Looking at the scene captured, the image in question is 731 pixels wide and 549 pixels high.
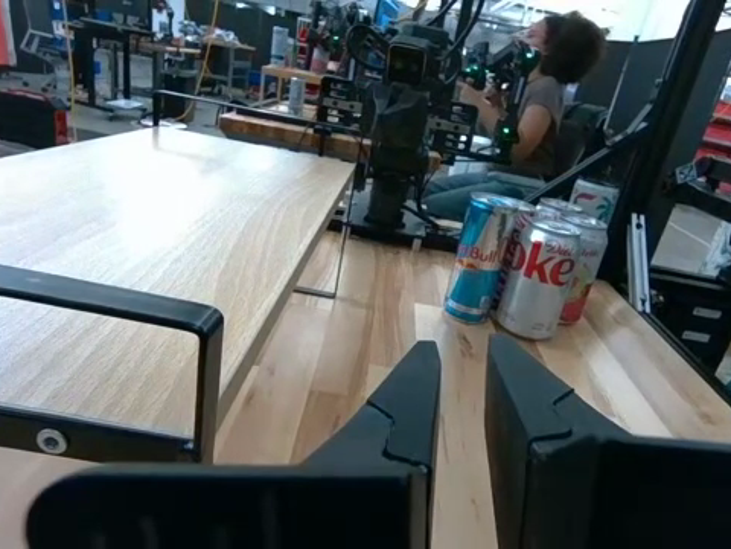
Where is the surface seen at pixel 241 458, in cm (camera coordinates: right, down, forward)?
(-7.7, 11.5, 31.3)

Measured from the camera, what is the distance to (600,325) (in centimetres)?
59.1

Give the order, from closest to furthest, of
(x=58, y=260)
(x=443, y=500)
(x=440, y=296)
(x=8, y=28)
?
(x=58, y=260), (x=443, y=500), (x=440, y=296), (x=8, y=28)

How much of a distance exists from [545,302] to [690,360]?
0.659 feet

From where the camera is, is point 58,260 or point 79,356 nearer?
point 79,356

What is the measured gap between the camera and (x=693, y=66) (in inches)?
24.80

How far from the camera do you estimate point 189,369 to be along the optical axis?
0.476 feet

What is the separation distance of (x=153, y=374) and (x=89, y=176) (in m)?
0.207

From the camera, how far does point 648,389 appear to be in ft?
1.519

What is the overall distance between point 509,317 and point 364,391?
0.208 meters

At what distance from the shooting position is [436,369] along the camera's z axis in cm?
8.6

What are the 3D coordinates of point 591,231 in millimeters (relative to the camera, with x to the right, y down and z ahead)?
(246, -47, 520)

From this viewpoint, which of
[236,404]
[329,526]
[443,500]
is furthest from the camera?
[236,404]

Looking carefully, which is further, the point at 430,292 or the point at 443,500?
the point at 430,292

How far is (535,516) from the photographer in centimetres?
6.8

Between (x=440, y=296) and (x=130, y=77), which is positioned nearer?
(x=440, y=296)

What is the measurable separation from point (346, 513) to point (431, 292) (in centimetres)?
57.4

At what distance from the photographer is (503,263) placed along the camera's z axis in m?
0.525

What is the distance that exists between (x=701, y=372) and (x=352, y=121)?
490mm

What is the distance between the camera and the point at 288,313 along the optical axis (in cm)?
49.6

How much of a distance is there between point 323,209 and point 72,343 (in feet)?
0.663

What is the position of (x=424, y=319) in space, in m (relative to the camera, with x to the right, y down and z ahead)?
(0.064, 0.048, 0.529)

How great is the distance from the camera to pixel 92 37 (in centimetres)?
475.0
